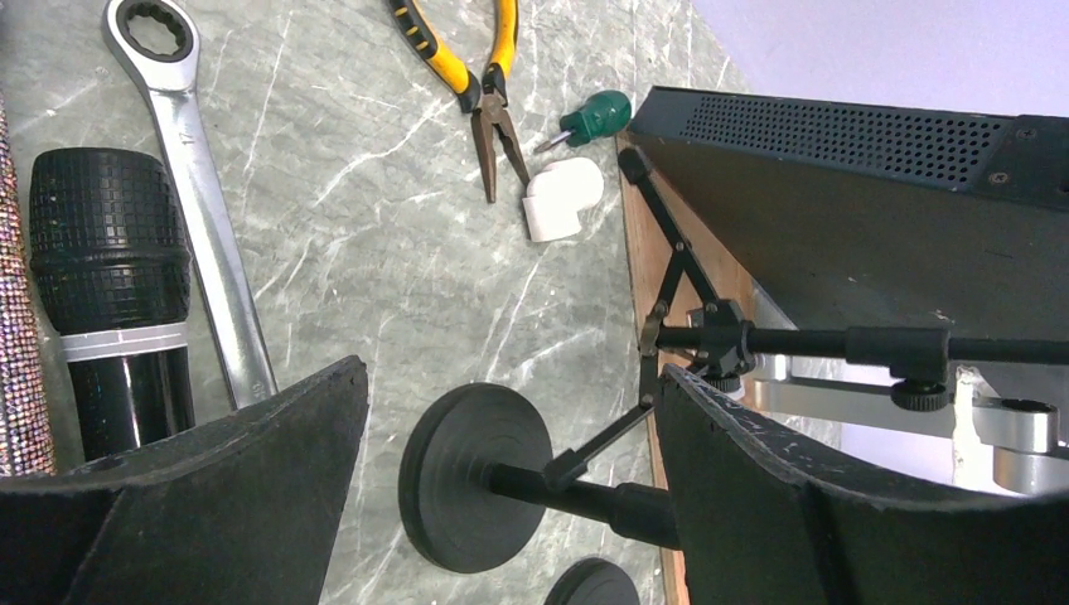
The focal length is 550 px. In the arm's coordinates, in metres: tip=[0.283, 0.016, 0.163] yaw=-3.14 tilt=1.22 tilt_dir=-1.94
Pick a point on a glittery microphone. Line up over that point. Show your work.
Glittery microphone: pixel (28, 454)
Going straight down, the gripper lands at: (288, 381)
Offset right in the image ≈ -0.089 m
Offset up in the image ≈ -0.027 m
Image right, in the arm's axes = (cos(yaw), sin(yaw)) = (cos(-3.14), sin(-3.14)) = (-1.000, -0.002)
Image up, in the arm's axes = (-sin(yaw), cos(yaw)) = (0.002, -1.000)
Move = offset right × image right + offset up × image up = -0.089 × (-1.000, -0.002) + (-0.027) × (0.002, -1.000) = (0.089, 0.027) m
New position = tip + move = (0.283, 0.016) + (0.089, 0.027) = (0.372, 0.043) m
Length of the move = √(0.089² + 0.027²) = 0.093 m
Lined up before the move (within 0.02 m)? 0.093 ≥ 0.02, so no
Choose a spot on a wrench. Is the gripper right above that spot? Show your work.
Wrench: pixel (161, 74)
Going straight down, the gripper lands at: (288, 381)
Offset right in the image ≈ -0.068 m
Offset up in the image ≈ 0.121 m
Image right, in the arm's axes = (cos(yaw), sin(yaw)) = (cos(-3.14), sin(-3.14)) = (-1.000, -0.002)
Image up, in the arm's axes = (-sin(yaw), cos(yaw)) = (0.002, -1.000)
Move = offset right × image right + offset up × image up = -0.068 × (-1.000, -0.002) + 0.121 × (0.002, -1.000) = (0.068, -0.121) m
New position = tip + move = (0.283, 0.016) + (0.068, -0.121) = (0.351, -0.105) m
Length of the move = √(0.068² + (-0.121)²) = 0.139 m
Lined up (within 0.02 m)? 0.139 ≥ 0.02, so no
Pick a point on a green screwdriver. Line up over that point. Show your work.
Green screwdriver: pixel (599, 119)
Going straight down, the gripper lands at: (288, 381)
Offset right in the image ≈ 0.196 m
Offset up in the image ≈ 0.202 m
Image right, in the arm's axes = (cos(yaw), sin(yaw)) = (cos(-3.14), sin(-3.14)) = (-1.000, -0.002)
Image up, in the arm's axes = (-sin(yaw), cos(yaw)) = (0.002, -1.000)
Move = offset right × image right + offset up × image up = 0.196 × (-1.000, -0.002) + 0.202 × (0.002, -1.000) = (-0.196, -0.202) m
New position = tip + move = (0.283, 0.016) + (-0.196, -0.202) = (0.087, -0.186) m
Length of the move = √((-0.196)² + (-0.202)²) = 0.281 m
Lined up before the move (within 0.02 m)? 0.281 ≥ 0.02, so no
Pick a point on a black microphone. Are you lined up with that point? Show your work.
Black microphone: pixel (109, 265)
Going straight down, the gripper lands at: (288, 381)
Offset right in the image ≈ -0.078 m
Offset up in the image ≈ 0.034 m
Image right, in the arm's axes = (cos(yaw), sin(yaw)) = (cos(-3.14), sin(-3.14)) = (-1.000, -0.002)
Image up, in the arm's axes = (-sin(yaw), cos(yaw)) = (0.002, -1.000)
Move = offset right × image right + offset up × image up = -0.078 × (-1.000, -0.002) + 0.034 × (0.002, -1.000) = (0.078, -0.034) m
New position = tip + move = (0.283, 0.016) + (0.078, -0.034) = (0.361, -0.018) m
Length of the move = √(0.078² + (-0.034)²) = 0.085 m
Lined up (within 0.02 m)? 0.085 ≥ 0.02, so no
